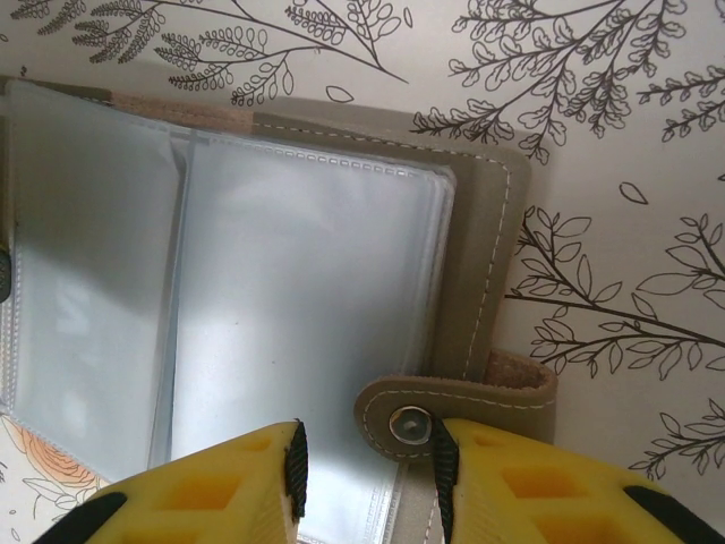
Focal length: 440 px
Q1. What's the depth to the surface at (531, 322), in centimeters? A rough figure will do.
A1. 9

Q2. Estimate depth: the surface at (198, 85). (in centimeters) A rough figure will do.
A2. 10

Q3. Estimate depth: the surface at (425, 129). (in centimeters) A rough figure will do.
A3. 9

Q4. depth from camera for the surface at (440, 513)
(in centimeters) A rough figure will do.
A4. 10

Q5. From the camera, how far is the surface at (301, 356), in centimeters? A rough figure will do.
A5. 10

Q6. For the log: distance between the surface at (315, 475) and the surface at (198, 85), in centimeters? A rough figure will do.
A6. 10

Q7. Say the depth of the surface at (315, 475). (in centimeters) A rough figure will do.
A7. 10

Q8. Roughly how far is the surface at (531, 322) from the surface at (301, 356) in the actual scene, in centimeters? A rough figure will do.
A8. 5

